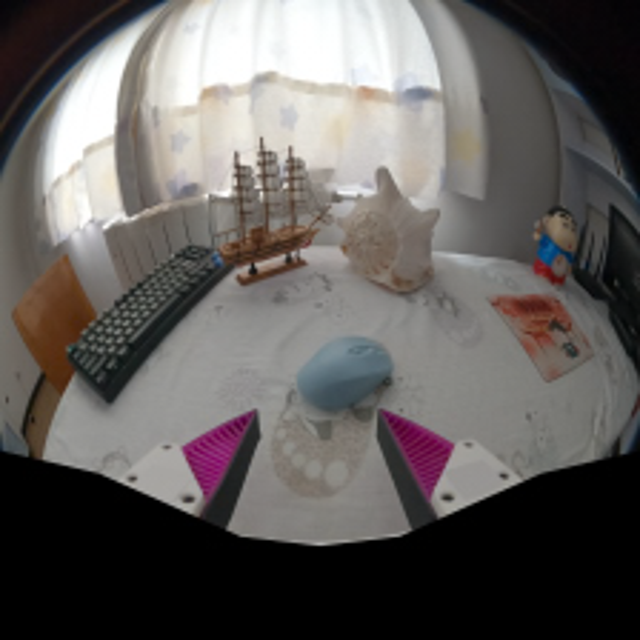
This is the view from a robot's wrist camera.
Looking at this picture, how long is the mouse at x=344, y=372?
A. 9.1cm B. 4.5cm
A.
In this image, is the mouse at x=344, y=372 narrower than 9cm?
A. No B. Yes
B.
What depth does the camera see the dark keyboard at x=115, y=344 at?
A. 93.8cm B. 46.8cm C. 23.3cm D. 11.6cm
C.
how far the mouse at x=344, y=372 from the dark keyboard at x=115, y=344
A. 14.7cm B. 28.1cm
B.
